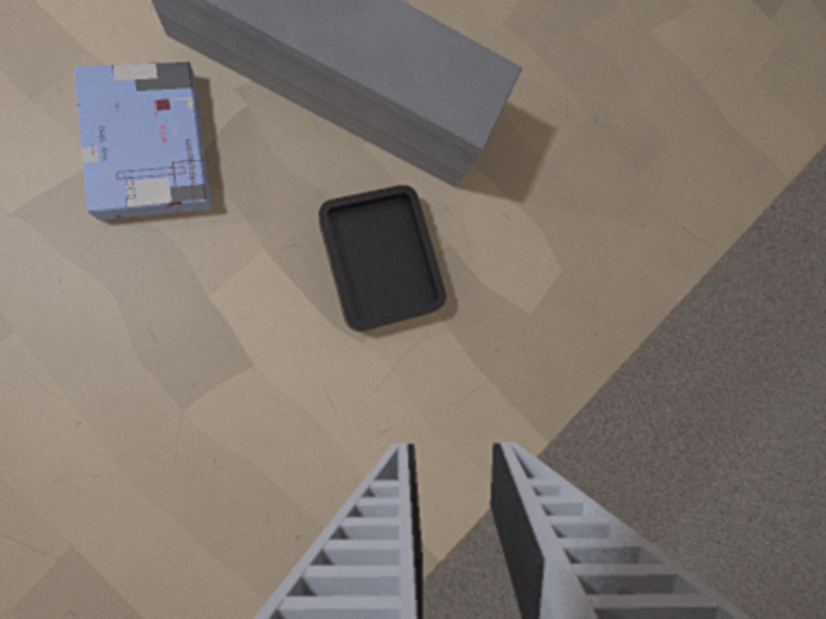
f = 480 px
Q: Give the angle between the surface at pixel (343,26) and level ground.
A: 0 degrees
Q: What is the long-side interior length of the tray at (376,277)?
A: 6.1 centimeters
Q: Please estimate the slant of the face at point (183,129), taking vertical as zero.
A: 90 degrees
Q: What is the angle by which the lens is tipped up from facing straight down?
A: 14 degrees
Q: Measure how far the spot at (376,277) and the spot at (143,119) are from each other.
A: 13.9 centimeters
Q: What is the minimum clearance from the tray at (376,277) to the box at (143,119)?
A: 5.5 centimeters
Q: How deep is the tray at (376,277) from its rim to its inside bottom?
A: 0.8 centimeters
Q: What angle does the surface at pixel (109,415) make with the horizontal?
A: 0 degrees
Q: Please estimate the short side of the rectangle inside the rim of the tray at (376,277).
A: 4.5 centimeters
